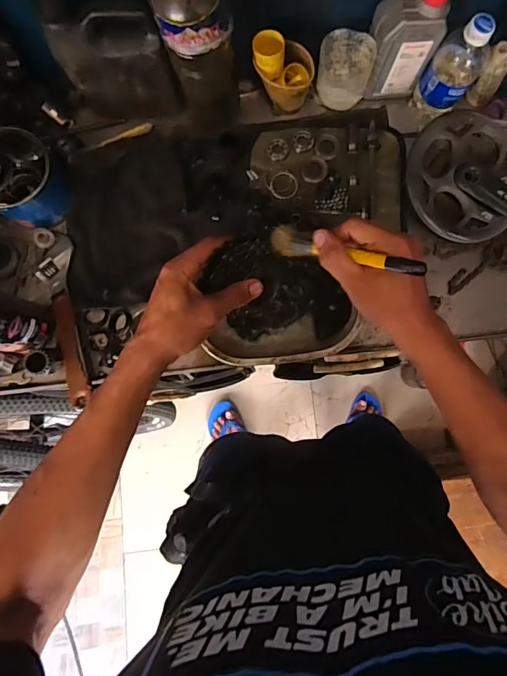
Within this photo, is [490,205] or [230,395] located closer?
[490,205]

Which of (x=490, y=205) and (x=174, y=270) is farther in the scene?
(x=490, y=205)

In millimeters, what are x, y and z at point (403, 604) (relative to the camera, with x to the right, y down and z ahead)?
(83, 142, 258)

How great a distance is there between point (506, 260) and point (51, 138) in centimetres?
66.4

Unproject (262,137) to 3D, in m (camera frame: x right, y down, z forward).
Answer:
(0.014, -0.290, 0.619)

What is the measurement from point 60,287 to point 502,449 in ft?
1.78

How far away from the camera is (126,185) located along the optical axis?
0.62 metres

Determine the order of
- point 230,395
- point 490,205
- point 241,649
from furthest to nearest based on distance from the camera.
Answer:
point 230,395 > point 490,205 > point 241,649

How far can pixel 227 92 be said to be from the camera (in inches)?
22.26

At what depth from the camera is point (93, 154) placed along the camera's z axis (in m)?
0.62

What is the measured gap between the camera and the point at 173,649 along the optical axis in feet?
0.87

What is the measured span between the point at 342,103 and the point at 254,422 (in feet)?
3.38

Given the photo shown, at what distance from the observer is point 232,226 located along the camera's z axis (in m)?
0.62

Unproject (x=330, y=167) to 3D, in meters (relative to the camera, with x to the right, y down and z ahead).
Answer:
(0.111, -0.246, 0.611)

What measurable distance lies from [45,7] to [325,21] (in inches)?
12.13

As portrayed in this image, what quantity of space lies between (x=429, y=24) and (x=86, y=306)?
54.7 centimetres

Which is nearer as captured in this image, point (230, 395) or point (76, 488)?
point (76, 488)

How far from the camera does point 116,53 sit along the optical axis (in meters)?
0.50

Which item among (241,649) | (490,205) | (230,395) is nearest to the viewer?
(241,649)

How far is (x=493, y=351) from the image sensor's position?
1416 mm

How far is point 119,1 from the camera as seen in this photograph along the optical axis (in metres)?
0.46

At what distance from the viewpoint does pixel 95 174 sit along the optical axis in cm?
61.4

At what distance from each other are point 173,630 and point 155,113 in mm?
594
